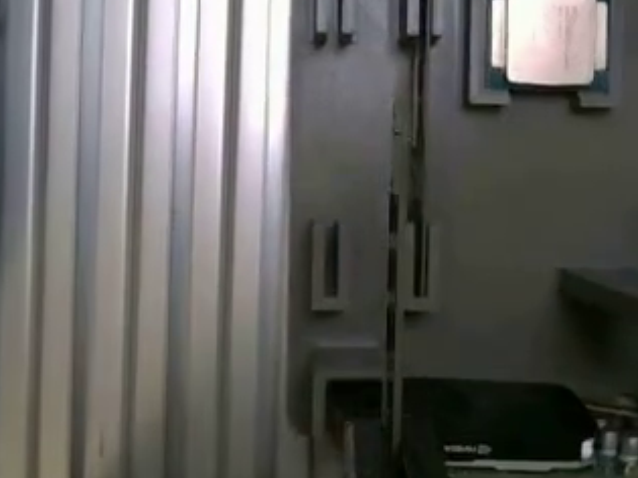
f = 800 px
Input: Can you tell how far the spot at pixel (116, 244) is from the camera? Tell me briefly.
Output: 0.344 metres or so.
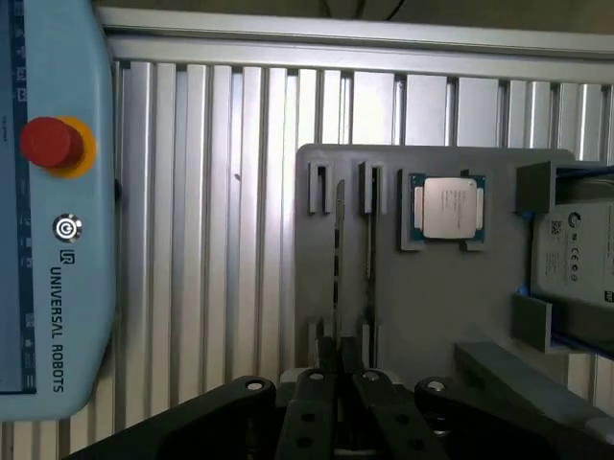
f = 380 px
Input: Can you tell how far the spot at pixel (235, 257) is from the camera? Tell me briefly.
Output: 0.280 metres or so.
